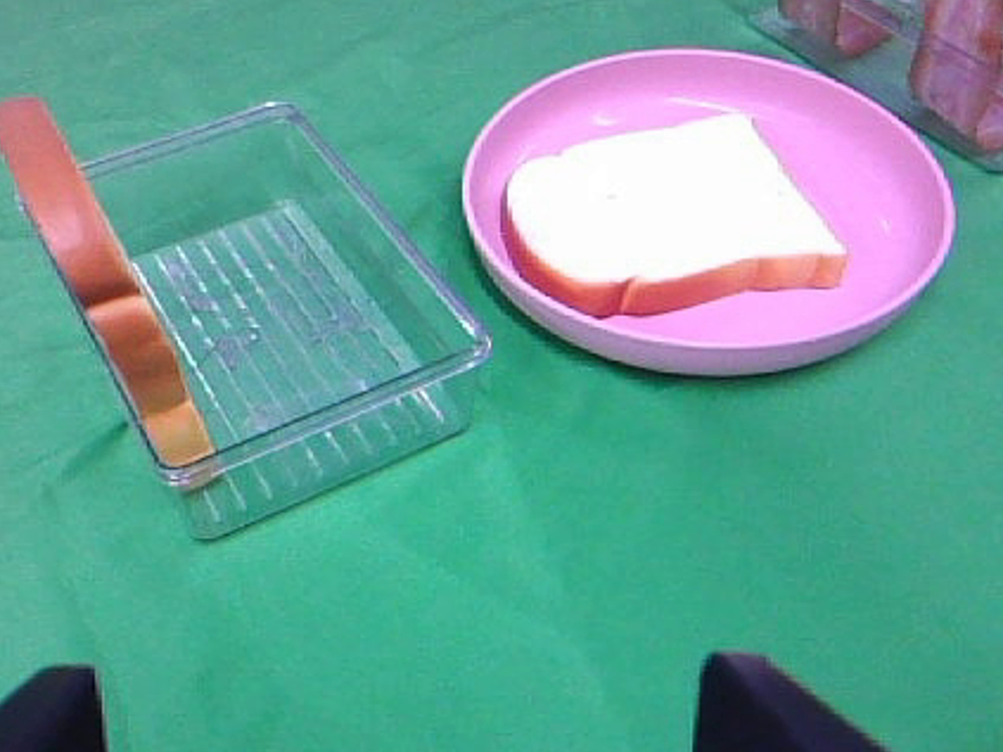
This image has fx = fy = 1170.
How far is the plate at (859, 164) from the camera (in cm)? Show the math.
Actual size: about 20.7 cm
Edges: (465, 212), (954, 212)
Size in the image = 954 - 465 = 489 px
Depth = focal length * actual size / size in the image = 1170 * 20.7 / 489 = 49.5 cm
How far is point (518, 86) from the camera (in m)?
0.633
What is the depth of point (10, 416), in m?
0.490
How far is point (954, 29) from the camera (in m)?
0.543
